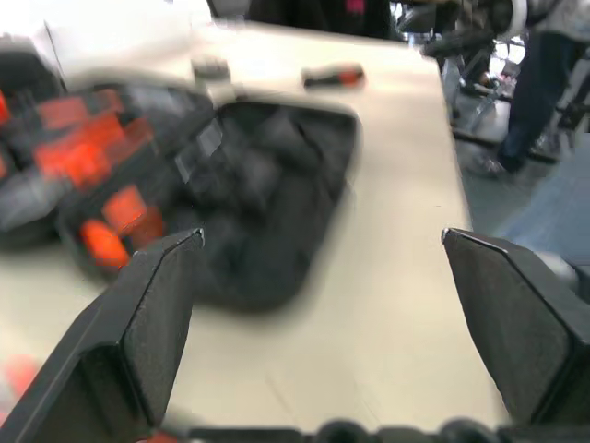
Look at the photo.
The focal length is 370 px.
What's the camera depth reading for the point at (389,401), in centimeters?
The point at (389,401) sits about 15.5 centimetres away.
In this picture, how far from the camera is the point at (136,134), in centimeters?
28.0 centimetres.
Depth to the point at (19,88), please. Report lengths in centimeters.
37.9 centimetres.
Tell me how far into the scene the point at (17,132) sits, measured from the camera. Report lengths in centimeters.
Approximately 26.9 centimetres.
Check whether the distance from the camera to the point at (144,340) exceeds 3 centimetres. True or false?
True.
what depth is the point at (80,118) at
Report lengths in centimeters.
That's 29.4 centimetres.
Measure the straight-line distance from the point at (389,401) to the point at (80,118). Report lengths in centimeters.
About 30.3 centimetres, straight-line.
Find the distance between the point at (279,245) and the camera. Report lengths in centimeters.
I'd say 21.3 centimetres.
